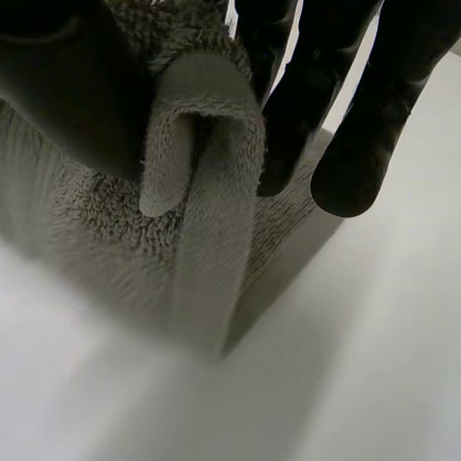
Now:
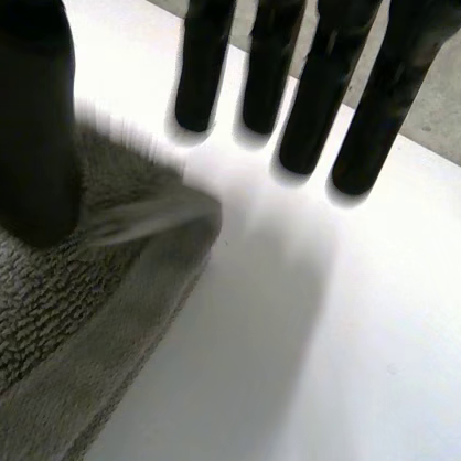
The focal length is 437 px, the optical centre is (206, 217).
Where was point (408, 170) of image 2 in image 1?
out of view
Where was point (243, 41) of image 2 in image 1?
hidden
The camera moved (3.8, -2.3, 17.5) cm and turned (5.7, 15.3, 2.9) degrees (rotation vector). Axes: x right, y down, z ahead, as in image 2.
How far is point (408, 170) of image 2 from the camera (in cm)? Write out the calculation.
Match in image 1: out of view, so can't triangulate
Depth ≈ 41.5 cm
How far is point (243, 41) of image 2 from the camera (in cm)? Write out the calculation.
Match in image 1: hidden, so can't triangulate
Depth ≈ 50.3 cm
